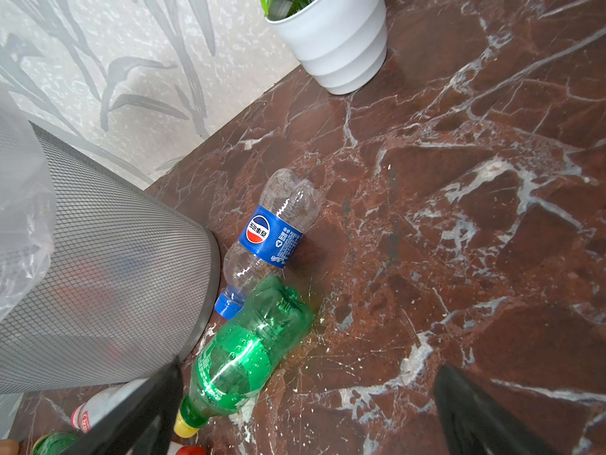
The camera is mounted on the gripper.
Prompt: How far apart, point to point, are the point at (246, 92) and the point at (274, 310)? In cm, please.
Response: Roughly 42.0 cm.

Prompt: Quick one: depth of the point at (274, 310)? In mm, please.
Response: Somewhere near 215 mm.

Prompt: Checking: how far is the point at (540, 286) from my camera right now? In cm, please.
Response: 16.7 cm from the camera.

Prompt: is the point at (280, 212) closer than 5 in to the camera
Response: nope

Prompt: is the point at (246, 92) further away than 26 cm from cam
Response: yep

